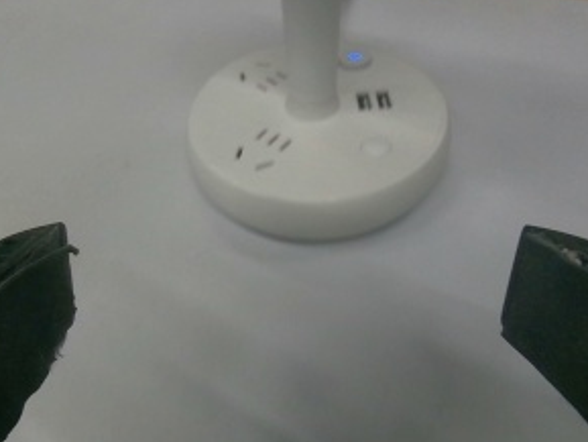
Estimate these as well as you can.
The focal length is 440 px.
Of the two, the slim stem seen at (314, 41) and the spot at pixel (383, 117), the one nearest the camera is the slim stem seen at (314, 41).
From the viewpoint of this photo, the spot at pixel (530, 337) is 0.085 metres away.
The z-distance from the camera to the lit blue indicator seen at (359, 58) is 0.221 metres.
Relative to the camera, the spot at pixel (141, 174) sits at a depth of 0.218 metres.
